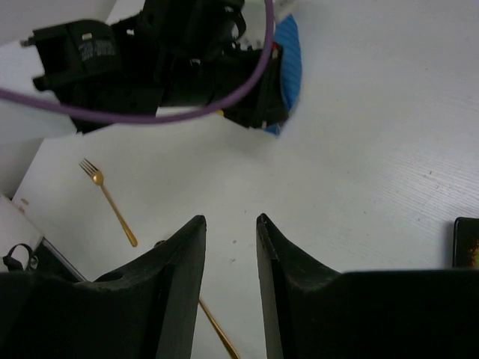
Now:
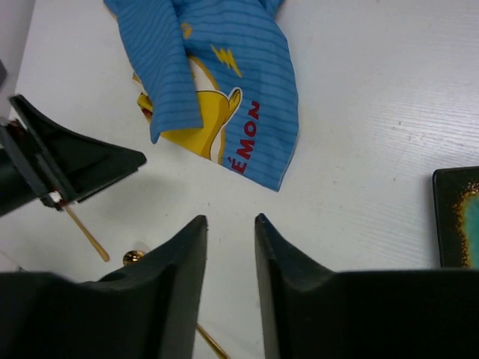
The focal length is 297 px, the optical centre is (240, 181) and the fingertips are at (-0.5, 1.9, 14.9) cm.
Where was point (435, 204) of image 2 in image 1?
[454, 246]
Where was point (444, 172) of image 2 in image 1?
[465, 220]
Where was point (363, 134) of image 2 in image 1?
[397, 176]
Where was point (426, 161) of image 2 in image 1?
[448, 209]
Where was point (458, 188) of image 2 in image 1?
[475, 235]
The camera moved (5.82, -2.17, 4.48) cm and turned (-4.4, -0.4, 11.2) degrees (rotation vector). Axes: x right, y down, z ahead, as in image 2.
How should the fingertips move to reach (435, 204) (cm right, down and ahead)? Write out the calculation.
Match in image 1: (454, 246)
Lens distortion: small
With the camera's turn undone = (454, 246) rotated by (4.4, 0.4, -11.2) degrees = (462, 180)
Parallax in x = 462 - 435 = 27 px
Pixels from centre = 462 - 240 = 222 px
Depth = (focal length * move right - pixels from centre * move ahead) / parallax = (297 * 5.82 - 222 * 4.48) / 27 = (1728.54 - 994.56) / 27 = 733.98 / 27 = 27.2 cm
Right of the camera ~ 18.1 cm
Down from the camera ~ 2.1 cm
From the fingertips = (right, down, depth) - fingertips = (18.1, 2.1, 27.2) - (-0.5, 1.9, 14.9) = (18.6, 0.2, 12.3) cm
Between the fingers? no
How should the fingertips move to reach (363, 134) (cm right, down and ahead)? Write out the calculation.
Match in image 1: (397, 176)
Lens distortion: small
With the camera's turn undone = (397, 176) rotated by (4.4, 0.4, -11.2) degrees = (395, 122)
Parallax in x = 395 - 363 = 32 px
Pixels from centre = 395 - 240 = 155 px
Depth = (focal length * move right - pixels from centre * move ahead) / parallax = (297 * 5.82 - 155 * 4.48) / 32 = (1728.54 - 694.4) / 32 = 1034.14 / 32 = 32.3 cm
Right of the camera = (x - centre x) * depth / focal length = (363 - 240) * 32.3 / 297 = 13.4 cm
Down from the camera = (y - centre y) * depth / focal length = (134 - 181) * 32.3 / 297 = -5.1 cm
From the fingertips = (right, down, depth) - fingertips = (13.4, -5.1, 32.3) - (-0.5, 1.9, 14.9) = (13.9, -7.0, 17.4) cm
Between the fingers? no
